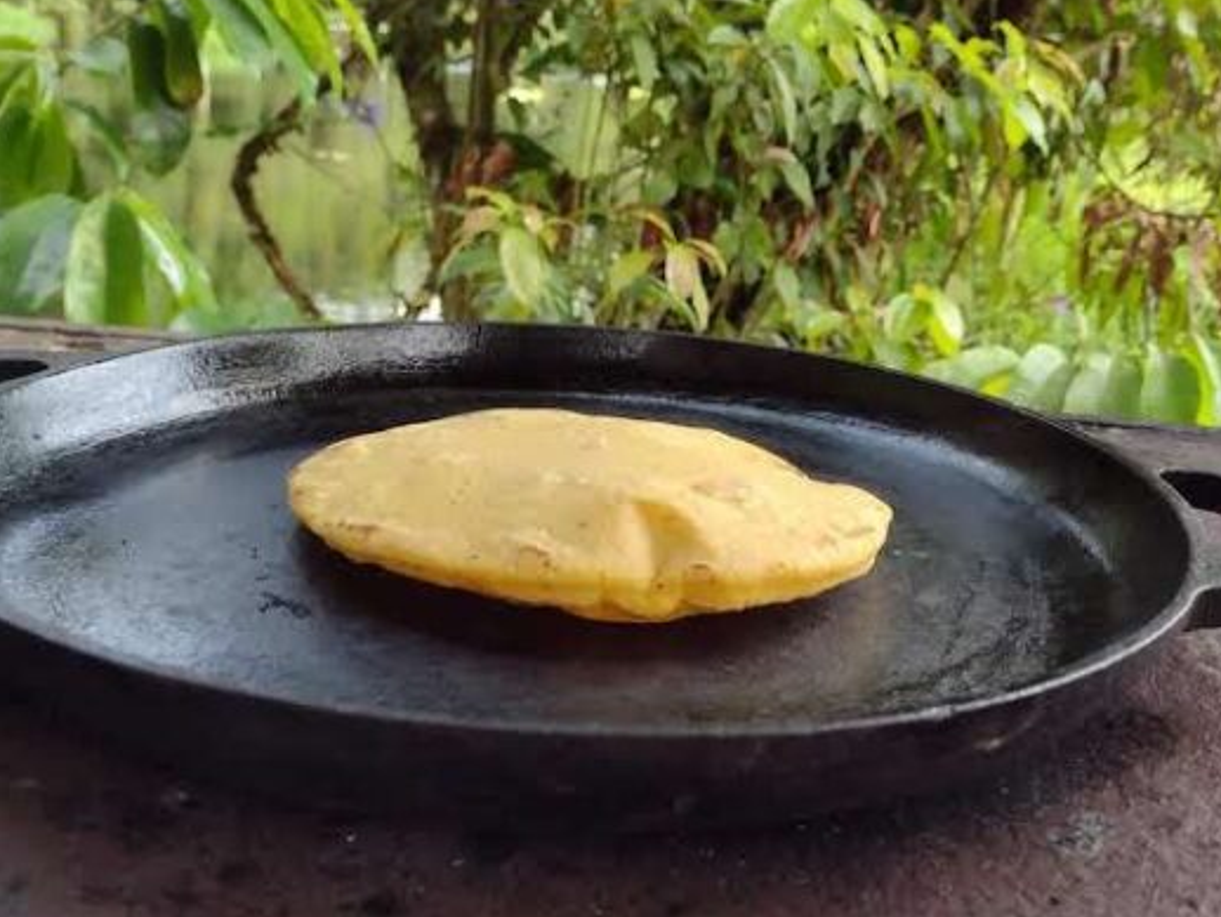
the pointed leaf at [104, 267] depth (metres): 1.79
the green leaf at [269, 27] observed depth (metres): 1.81
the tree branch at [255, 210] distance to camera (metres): 2.58
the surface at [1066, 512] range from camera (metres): 1.30
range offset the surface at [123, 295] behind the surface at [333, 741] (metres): 0.81
